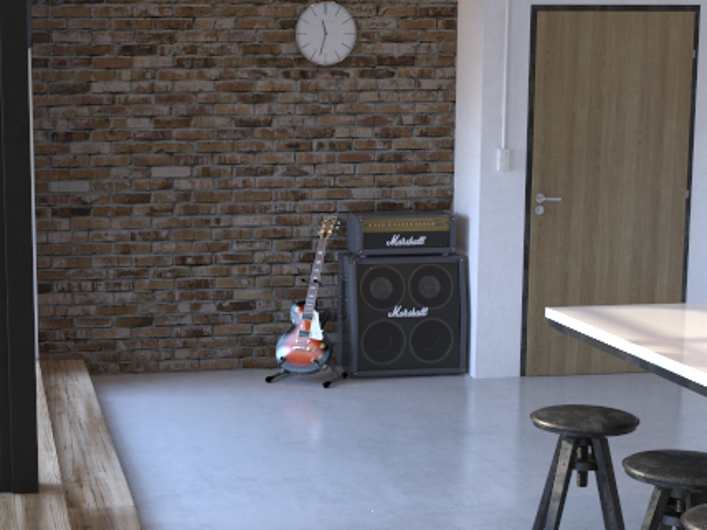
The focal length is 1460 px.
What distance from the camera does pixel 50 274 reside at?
329 inches

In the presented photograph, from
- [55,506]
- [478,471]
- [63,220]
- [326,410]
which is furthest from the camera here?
[63,220]

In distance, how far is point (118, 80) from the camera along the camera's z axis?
8.32 m

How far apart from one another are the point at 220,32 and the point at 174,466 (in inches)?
115

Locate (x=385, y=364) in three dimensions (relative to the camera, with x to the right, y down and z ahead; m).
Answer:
(0.18, 0.58, 8.54)

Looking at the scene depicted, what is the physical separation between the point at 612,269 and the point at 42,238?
331 centimetres

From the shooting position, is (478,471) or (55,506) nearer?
(55,506)

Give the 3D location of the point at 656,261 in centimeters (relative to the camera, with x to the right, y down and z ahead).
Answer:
(175, -2, 876)

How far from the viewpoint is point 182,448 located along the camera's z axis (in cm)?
688

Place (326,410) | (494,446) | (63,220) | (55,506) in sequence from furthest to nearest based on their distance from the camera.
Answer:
(63,220) > (326,410) > (494,446) > (55,506)

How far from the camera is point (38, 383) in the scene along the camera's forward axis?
7.31 meters

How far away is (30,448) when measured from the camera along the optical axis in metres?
5.37

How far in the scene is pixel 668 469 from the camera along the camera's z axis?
429cm

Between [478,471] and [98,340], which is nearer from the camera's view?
[478,471]

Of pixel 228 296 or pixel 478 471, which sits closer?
pixel 478 471

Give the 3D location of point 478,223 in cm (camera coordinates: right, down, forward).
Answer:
(70, -23, 848)

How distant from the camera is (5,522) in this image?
5030 mm

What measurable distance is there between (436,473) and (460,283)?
7.39ft

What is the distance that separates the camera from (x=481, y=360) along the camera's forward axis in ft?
28.2

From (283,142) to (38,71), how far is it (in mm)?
1473

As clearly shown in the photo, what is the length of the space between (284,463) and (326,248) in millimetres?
2325

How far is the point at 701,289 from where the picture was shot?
8.86 meters

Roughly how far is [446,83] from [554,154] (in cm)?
79
